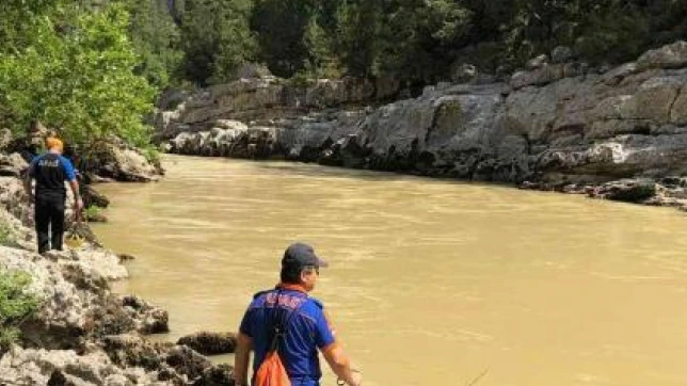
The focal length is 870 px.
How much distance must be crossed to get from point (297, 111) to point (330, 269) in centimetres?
4600

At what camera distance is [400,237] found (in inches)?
815

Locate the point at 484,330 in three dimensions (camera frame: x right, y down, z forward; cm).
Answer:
(185, 179, 1137)

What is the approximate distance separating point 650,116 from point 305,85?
31.1m

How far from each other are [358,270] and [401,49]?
125 ft

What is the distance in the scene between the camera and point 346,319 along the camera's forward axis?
1179cm

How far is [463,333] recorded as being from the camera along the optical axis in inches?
440

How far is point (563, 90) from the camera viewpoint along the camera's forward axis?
3932 cm

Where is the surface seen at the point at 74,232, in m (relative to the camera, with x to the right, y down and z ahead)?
(-4.73, 0.70, 15.06)

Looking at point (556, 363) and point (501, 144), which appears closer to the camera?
point (556, 363)

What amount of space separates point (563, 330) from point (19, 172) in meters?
15.3

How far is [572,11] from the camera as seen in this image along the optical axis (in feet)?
152

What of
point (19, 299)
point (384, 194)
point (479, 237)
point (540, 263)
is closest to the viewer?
point (19, 299)

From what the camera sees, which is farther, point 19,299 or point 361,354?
point 361,354

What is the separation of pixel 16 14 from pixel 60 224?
6.60 metres

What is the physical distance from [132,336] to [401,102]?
1557 inches

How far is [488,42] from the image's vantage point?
51025 mm

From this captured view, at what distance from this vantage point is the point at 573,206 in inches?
1141

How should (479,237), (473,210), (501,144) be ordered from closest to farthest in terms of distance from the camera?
(479,237) < (473,210) < (501,144)

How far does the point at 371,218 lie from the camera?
25.0 m

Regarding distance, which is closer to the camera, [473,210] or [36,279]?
[36,279]

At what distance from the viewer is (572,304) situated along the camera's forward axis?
1321 centimetres

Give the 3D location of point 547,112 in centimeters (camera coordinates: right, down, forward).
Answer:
(916, -361, 3923)
